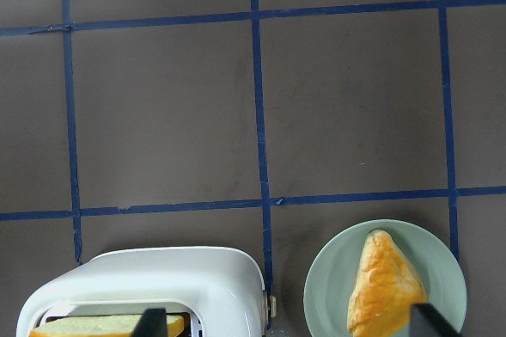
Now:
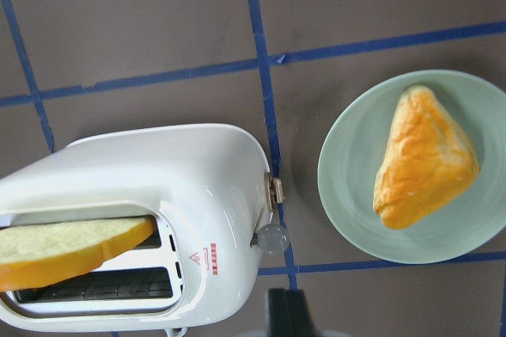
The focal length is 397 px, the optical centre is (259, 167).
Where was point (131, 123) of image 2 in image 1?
[153, 241]
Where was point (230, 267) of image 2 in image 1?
out of view
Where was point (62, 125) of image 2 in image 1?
[92, 238]
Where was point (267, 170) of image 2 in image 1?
[263, 289]
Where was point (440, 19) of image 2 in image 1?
[393, 185]
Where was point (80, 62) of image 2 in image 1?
[121, 189]
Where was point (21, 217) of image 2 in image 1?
[79, 309]
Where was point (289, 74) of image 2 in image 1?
[285, 213]
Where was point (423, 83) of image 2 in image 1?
[383, 228]
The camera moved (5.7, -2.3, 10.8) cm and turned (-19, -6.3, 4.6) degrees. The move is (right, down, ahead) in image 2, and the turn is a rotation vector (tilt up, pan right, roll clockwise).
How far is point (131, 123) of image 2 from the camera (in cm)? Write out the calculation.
Match in image 1: (153, 241)
Lens distortion: small
Corrected for the turn = (153, 241) rotated by (19, 6.3, -4.6) degrees = (200, 114)
Disparity in x = 200 − 131 = 69 px
Pixels from centre = 200 − 259 = -59 px
Depth = (focal length × move right − pixels from centre × move ahead) ÷ disparity = (397 × 5.7 − (-59) × 10.8) ÷ 69 = (2262.9 − (-637.2)) ÷ 69 = 2900.1 ÷ 69 = 42.0 cm
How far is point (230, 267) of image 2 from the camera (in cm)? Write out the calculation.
Match in image 1: out of view, so can't triangulate
Estimated depth ≈ 27.3 cm
